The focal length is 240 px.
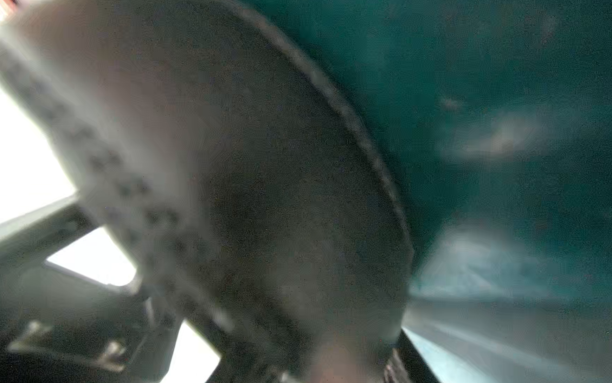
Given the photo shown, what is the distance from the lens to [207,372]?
0.424 m

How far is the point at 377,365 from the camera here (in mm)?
57

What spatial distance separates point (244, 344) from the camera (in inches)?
1.70

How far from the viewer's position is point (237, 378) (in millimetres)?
62

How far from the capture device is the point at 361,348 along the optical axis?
0.053 m

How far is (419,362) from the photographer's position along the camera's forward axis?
0.187 feet

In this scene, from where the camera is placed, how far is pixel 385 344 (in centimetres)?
5.8

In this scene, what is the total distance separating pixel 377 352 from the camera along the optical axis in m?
0.056
